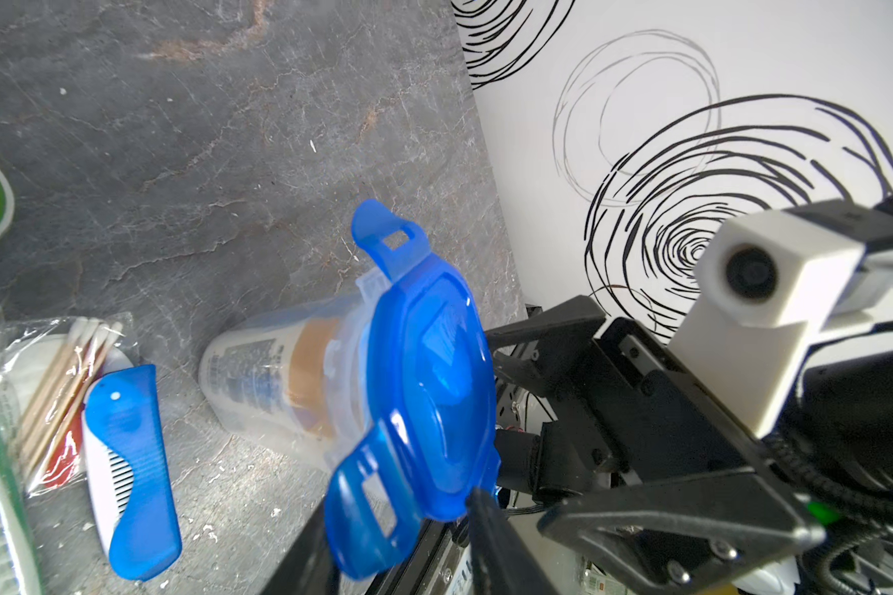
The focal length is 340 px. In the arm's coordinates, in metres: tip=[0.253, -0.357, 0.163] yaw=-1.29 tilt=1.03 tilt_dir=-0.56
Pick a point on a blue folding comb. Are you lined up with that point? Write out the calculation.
Blue folding comb: pixel (132, 471)
Going straight down, the gripper lands at: (192, 428)
Error right in the picture ≈ -0.029 m
Error up in the picture ≈ -0.014 m
Picture right, in the arm's axes = (cos(yaw), sin(yaw)) = (cos(-1.29), sin(-1.29)) = (0.277, -0.961)
Picture up, in the arm's axes = (-sin(yaw), cos(yaw)) = (0.961, 0.277)
Move = error right × picture right + error up × picture up = -0.029 × (0.277, -0.961) + (-0.014) × (0.961, 0.277) = (-0.021, 0.024) m
New position = tip + move = (0.253, -0.357) + (-0.021, 0.024) = (0.232, -0.333) m
Distance to move = √((-0.021)² + 0.024²) = 0.032 m
Lined up (within 0.02 m)? 0.032 ≥ 0.02, so no
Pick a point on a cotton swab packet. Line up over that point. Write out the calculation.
Cotton swab packet: pixel (64, 367)
Going straight down, the gripper lands at: (192, 428)
Error right in the picture ≈ -0.056 m
Error up in the picture ≈ 0.033 m
Picture right, in the arm's axes = (cos(yaw), sin(yaw)) = (cos(-1.29), sin(-1.29)) = (0.277, -0.961)
Picture up, in the arm's axes = (-sin(yaw), cos(yaw)) = (0.961, 0.277)
Move = error right × picture right + error up × picture up = -0.056 × (0.277, -0.961) + 0.033 × (0.961, 0.277) = (0.016, 0.063) m
New position = tip + move = (0.253, -0.357) + (0.016, 0.063) = (0.269, -0.294) m
Distance to move = √(0.016² + 0.063²) = 0.065 m
Lined up before moving (within 0.02 m)? 0.065 ≥ 0.02, so no
